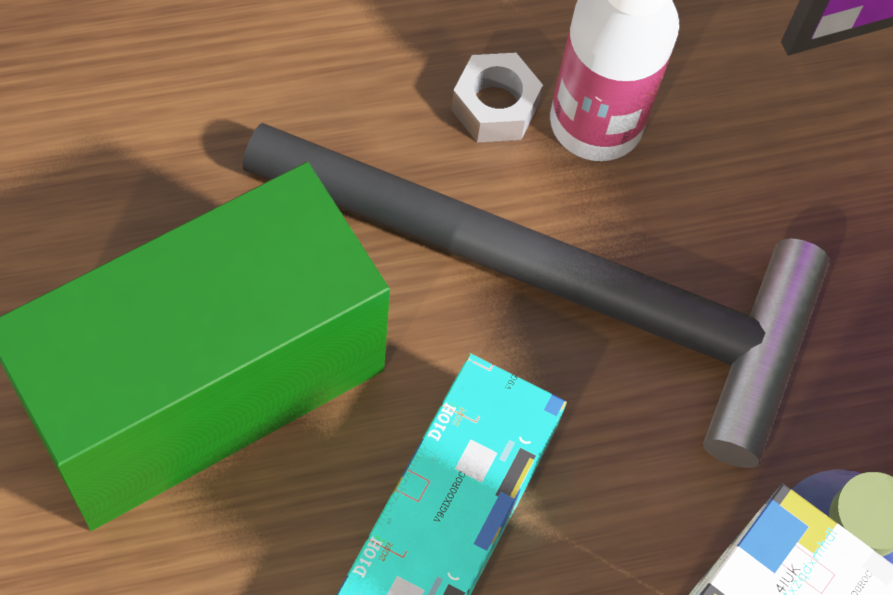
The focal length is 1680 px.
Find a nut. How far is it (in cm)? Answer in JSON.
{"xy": [503, 77], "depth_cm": 84.2}
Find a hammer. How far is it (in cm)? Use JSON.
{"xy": [593, 282], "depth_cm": 78.6}
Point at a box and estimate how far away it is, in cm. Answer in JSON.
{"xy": [197, 343], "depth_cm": 68.2}
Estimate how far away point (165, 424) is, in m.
0.69
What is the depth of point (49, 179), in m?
0.82
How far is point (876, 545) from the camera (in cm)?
62.6
